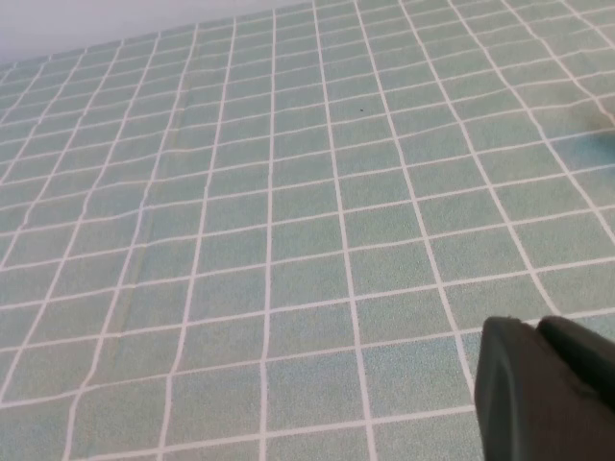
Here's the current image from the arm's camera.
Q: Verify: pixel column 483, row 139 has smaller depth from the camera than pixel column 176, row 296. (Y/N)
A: N
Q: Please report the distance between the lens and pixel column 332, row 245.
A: roughly 35.4 centimeters
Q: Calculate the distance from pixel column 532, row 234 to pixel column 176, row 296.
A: roughly 20.8 centimeters
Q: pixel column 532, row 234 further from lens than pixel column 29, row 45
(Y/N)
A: N
